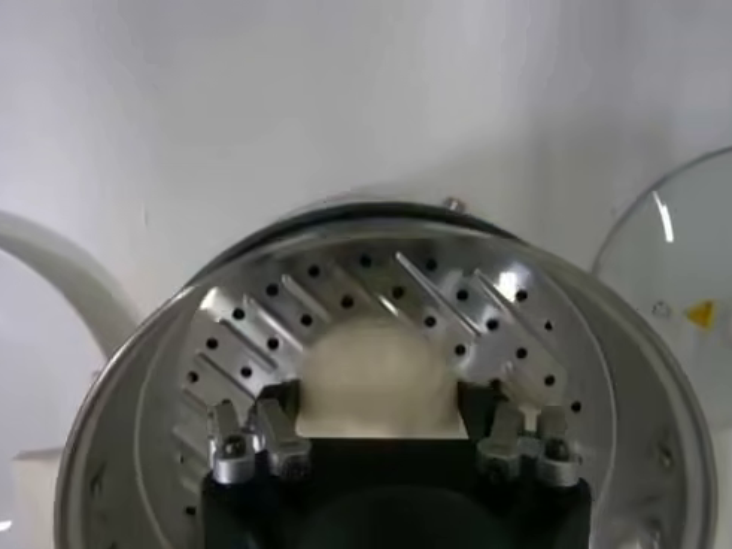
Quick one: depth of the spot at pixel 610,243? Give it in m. 0.432 m.
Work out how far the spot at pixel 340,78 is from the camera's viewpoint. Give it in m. 0.384 m.
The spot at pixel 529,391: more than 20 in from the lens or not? No.
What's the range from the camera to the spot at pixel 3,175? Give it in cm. 37.4 cm.
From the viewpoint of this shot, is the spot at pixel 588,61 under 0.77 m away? Yes.
